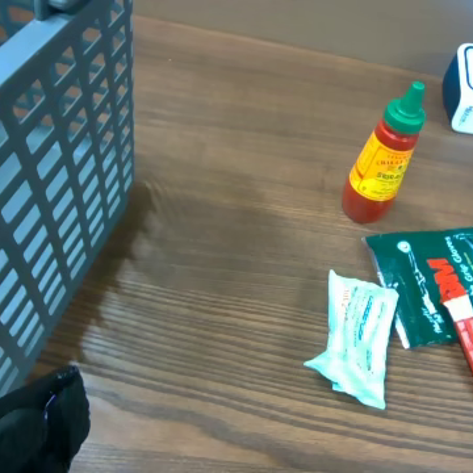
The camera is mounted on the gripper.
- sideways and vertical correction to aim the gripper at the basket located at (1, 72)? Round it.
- Left 13 cm / up 6 cm
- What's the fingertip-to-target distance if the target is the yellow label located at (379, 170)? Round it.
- Around 39 cm
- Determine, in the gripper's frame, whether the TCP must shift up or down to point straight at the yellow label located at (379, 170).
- Down
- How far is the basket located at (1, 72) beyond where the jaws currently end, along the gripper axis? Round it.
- Around 13 cm
